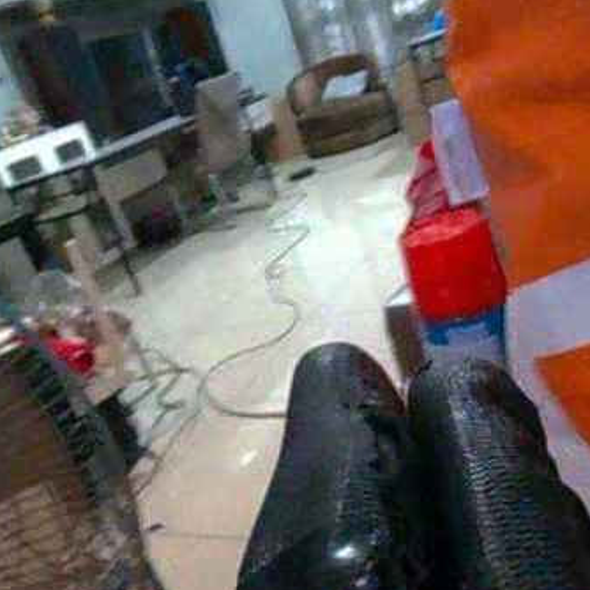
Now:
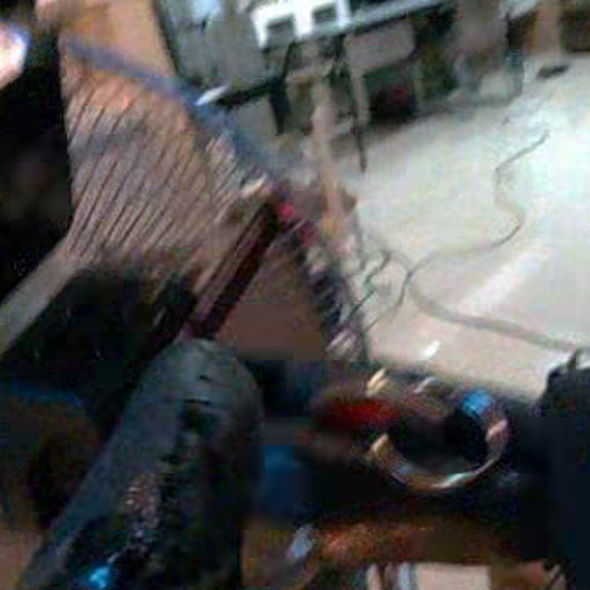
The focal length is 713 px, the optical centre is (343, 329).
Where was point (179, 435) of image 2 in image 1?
on the gripper
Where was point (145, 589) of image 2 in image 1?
on the gripper
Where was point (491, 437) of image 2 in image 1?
moved
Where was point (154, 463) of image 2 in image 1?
on the gripper
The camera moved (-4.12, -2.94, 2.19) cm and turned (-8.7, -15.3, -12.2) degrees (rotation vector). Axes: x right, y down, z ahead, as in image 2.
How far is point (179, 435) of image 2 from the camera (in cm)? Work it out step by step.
Same point in image 1: it moves with the camera, so can't triangulate
Estimated depth: about 7.1 cm
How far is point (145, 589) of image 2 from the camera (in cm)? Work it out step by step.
Same point in image 1: it moves with the camera, so can't triangulate
Estimated depth: about 6.0 cm
